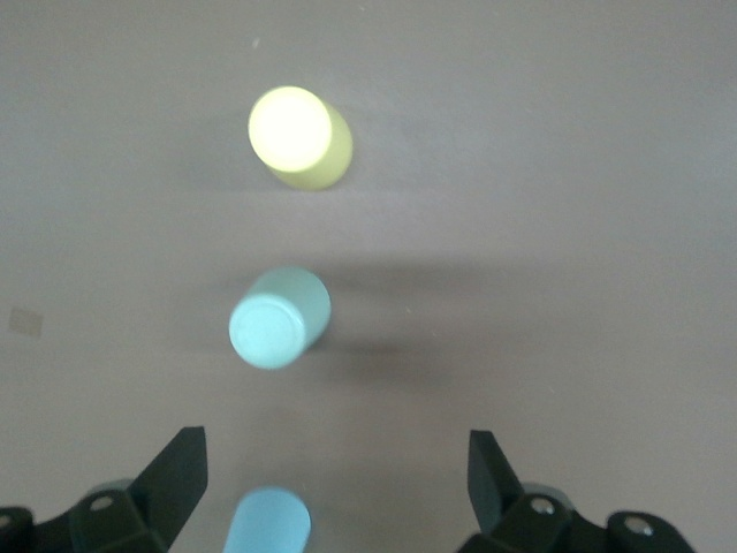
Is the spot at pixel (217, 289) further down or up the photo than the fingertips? up
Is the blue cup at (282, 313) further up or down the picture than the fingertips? up
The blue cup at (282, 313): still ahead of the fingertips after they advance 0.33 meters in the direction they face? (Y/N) N
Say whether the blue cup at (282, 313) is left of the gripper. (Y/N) Y
